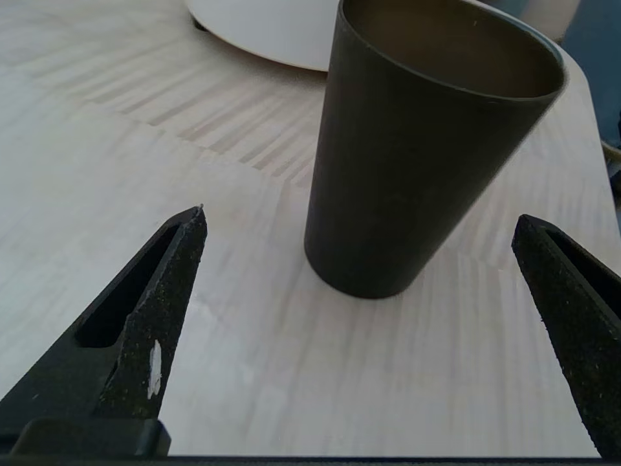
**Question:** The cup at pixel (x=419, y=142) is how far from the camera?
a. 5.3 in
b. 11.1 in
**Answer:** a.

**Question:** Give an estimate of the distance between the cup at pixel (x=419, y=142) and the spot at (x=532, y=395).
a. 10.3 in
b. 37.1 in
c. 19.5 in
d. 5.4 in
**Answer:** d.

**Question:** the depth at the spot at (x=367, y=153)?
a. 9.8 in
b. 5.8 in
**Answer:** b.

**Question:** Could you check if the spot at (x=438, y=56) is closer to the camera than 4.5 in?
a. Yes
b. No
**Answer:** b.

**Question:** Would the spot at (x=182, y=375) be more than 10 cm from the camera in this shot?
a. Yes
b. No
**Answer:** a.

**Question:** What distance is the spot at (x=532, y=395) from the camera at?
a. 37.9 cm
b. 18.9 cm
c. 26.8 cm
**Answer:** b.

